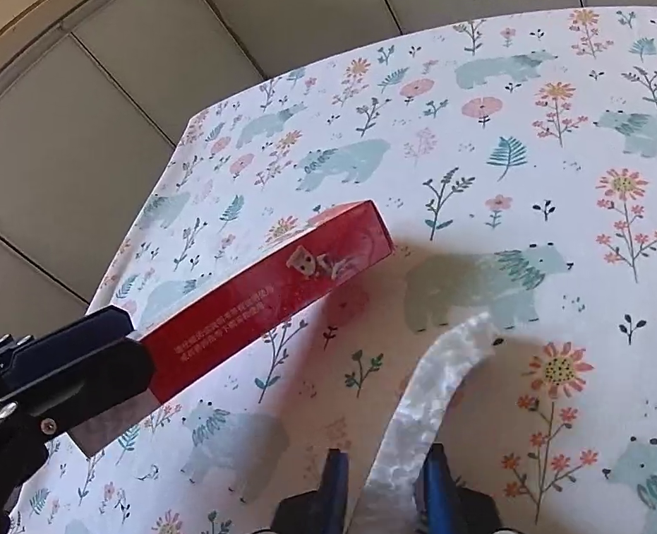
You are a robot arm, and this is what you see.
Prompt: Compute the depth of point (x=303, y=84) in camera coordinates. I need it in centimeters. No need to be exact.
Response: 35 cm

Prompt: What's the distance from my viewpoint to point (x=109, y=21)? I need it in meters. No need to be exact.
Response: 0.68 m

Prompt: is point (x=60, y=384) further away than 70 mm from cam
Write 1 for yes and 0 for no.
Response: 1

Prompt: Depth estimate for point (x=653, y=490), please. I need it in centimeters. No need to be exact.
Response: 8 cm

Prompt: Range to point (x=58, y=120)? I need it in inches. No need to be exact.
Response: 24 in

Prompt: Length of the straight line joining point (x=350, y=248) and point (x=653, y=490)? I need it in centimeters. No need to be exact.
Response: 13 cm

